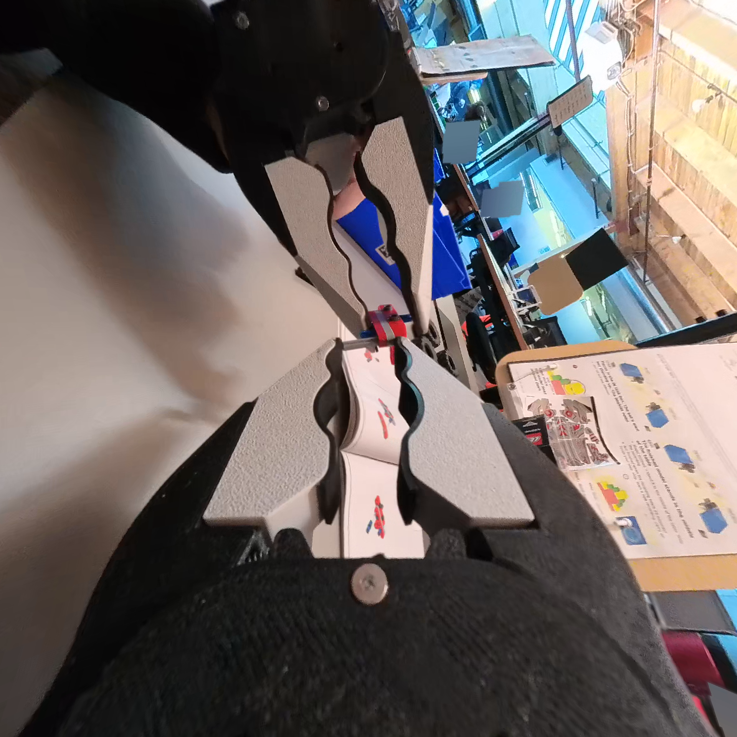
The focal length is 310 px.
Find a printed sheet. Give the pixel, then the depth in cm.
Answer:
(638,438), 43.3 cm

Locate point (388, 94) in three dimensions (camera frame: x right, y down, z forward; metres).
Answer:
(0.009, -0.124, 0.140)

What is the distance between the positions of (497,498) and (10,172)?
0.807 ft

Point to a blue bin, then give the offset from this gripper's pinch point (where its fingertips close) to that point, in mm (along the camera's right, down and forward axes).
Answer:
(442,259), offset (115, -154, 325)

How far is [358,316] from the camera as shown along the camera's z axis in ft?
0.53

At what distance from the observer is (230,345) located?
21.3cm

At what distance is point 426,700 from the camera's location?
0.04 meters

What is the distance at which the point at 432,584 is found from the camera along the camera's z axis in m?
0.05

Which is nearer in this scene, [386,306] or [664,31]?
[386,306]

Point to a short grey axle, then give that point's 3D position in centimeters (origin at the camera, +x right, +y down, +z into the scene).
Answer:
(357, 344), at (-0.6, -1.2, 15.5)

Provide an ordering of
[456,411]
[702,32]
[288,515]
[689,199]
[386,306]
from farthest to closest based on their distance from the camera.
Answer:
[689,199] > [702,32] > [386,306] > [456,411] > [288,515]

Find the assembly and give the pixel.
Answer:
(385, 324)

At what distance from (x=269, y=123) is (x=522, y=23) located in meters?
7.02

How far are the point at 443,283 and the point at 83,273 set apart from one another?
0.47 m

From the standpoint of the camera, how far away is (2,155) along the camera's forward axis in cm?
14.7

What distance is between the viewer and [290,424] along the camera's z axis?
0.09 metres

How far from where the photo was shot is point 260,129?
0.14 metres

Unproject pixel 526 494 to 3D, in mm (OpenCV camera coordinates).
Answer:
(35, 28, 68)

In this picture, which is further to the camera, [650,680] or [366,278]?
[366,278]

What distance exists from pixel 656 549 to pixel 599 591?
0.48m

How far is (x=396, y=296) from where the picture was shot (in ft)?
1.70
